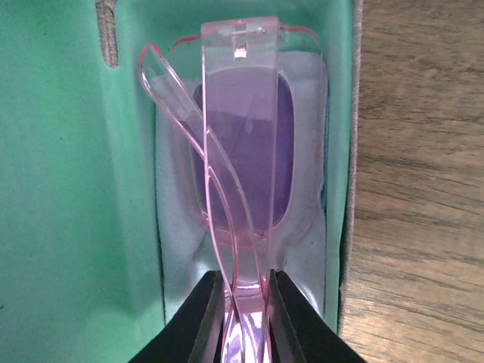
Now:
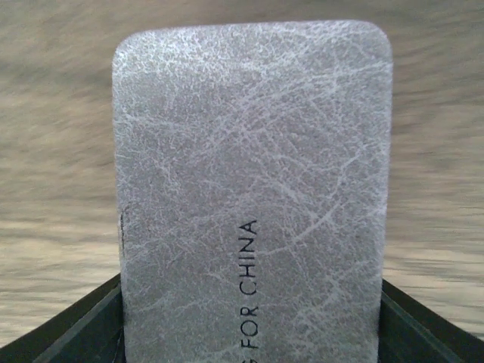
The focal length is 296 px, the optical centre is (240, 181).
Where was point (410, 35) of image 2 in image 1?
out of view
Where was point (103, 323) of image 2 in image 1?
on the gripper
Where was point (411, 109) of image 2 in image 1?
out of view
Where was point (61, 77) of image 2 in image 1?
out of view
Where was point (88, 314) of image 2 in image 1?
on the gripper
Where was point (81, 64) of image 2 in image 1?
out of view
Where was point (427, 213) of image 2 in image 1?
out of view
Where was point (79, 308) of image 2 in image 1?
on the gripper
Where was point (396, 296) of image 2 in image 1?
on the gripper
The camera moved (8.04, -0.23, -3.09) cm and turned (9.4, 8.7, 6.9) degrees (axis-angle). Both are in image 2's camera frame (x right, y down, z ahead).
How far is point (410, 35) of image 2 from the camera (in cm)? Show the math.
Same point in image 1: out of view, so can't triangulate
Estimated depth ≈ 12.2 cm
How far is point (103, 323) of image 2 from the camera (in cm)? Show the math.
Same point in image 1: it moves with the camera, so can't triangulate
Estimated depth ≈ 7.2 cm
